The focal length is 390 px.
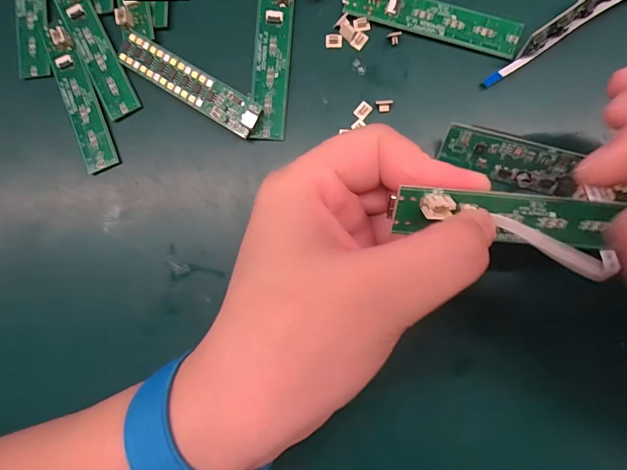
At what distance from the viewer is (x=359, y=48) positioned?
0.190 m

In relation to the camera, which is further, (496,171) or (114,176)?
(114,176)

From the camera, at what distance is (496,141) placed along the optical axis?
17.0 centimetres

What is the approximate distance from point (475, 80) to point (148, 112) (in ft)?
0.538

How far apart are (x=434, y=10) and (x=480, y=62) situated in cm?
3.3

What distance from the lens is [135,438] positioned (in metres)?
0.121

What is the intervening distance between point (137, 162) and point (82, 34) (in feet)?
0.241

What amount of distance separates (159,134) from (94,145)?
34 mm

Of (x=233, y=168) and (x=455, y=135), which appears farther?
(x=233, y=168)

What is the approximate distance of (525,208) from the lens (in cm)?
12.8

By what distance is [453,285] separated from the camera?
0.108m

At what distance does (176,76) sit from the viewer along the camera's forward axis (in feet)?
0.624

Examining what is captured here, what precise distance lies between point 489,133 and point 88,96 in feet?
0.651

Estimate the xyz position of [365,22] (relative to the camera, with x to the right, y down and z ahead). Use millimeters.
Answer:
(26, -104, 190)

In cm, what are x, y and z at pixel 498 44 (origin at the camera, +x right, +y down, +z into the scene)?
(8.7, -8.9, 18.2)

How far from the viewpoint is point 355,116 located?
189 mm

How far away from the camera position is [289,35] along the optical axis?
19.2 centimetres

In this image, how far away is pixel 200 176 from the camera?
0.195 metres

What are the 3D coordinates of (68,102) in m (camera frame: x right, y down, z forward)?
(-0.128, -0.069, 0.199)

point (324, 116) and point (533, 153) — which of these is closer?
point (533, 153)

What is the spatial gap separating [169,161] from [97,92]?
0.053 m
